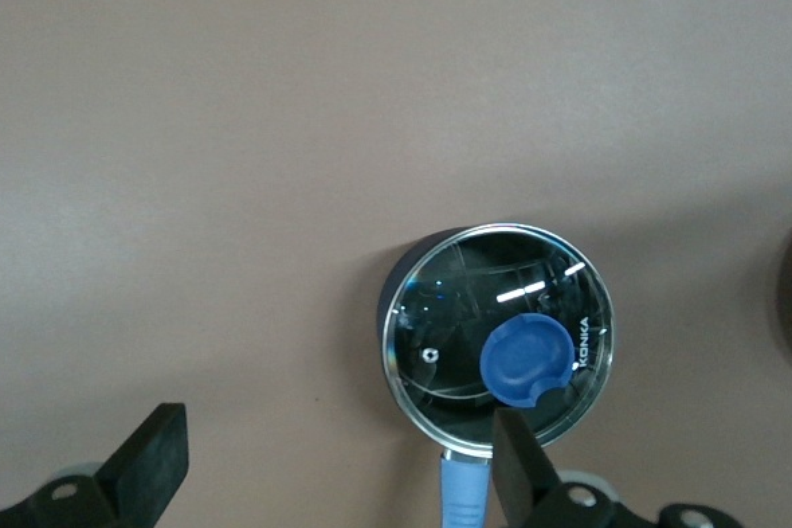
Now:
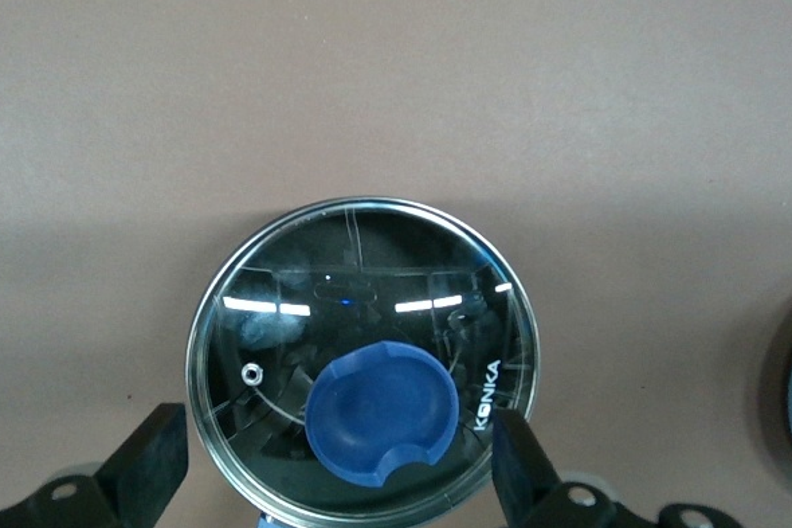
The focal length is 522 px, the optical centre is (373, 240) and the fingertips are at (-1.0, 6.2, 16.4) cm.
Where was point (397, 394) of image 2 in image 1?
[534, 346]
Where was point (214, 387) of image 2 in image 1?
[401, 370]
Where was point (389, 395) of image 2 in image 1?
[529, 348]
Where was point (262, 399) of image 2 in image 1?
[439, 371]
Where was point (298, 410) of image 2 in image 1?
[465, 373]
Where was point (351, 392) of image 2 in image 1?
[506, 350]
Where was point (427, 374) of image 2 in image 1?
[550, 330]
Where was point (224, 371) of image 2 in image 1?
[409, 358]
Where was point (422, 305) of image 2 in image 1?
[517, 293]
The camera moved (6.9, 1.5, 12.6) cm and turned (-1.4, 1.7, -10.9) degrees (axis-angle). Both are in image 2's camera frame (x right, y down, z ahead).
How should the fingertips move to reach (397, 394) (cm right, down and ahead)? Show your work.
In image 1: (534, 346)
Lens distortion: small
Without the rotation = (534, 346) rotated by (1.4, -1.7, 10.9) degrees = (495, 359)
Shift in x = 495 - 397 = 98 px
Pixels from centre = 495 - 373 = 122 px
Depth = (focal length * move right - pixels from centre * move ahead) / shift = (522 * 6.9 - 122 * 12.6) / 98 = (3601.8 - 1537.2) / 98 = 2064.6 / 98 = 21.1 cm
Right of the camera = (x - centre x) * depth / focal length = (397 - 373) * 21.1 / 522 = 1.0 cm
Down from the camera = (y - centre y) * depth / focal length = (394 - 240) * 21.1 / 522 = 6.2 cm
From the fingertips = (right, down, depth) - fingertips = (1.0, 6.2, 21.1) - (-1.0, 6.2, 16.4) = (2.0, 0.0, 4.7) cm
Between the fingers? no
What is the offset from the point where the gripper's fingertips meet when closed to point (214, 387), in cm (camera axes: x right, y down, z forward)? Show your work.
In image 1: (401, 370)
Lens distortion: small
Without the rotation = (401, 370) rotated by (1.4, -1.7, 10.9) degrees = (362, 358)
Shift in x = 362 - 214 = 148 px
Pixels from centre = 362 - 373 = -11 px
Depth = (focal length * move right - pixels from centre * move ahead) / shift = (522 * 6.9 - (-11) * 12.6) / 148 = (3601.8 - (-138.6)) / 148 = 3740.4 / 148 = 25.3 cm
Right of the camera = (x - centre x) * depth / focal length = (214 - 373) * 25.3 / 522 = -7.7 cm
Down from the camera = (y - centre y) * depth / focal length = (387 - 240) * 25.3 / 522 = 7.1 cm
From the fingertips = (right, down, depth) - fingertips = (-7.7, 7.1, 25.3) - (-1.0, 6.2, 16.4) = (-6.7, 0.9, 8.9) cm
Between the fingers? no
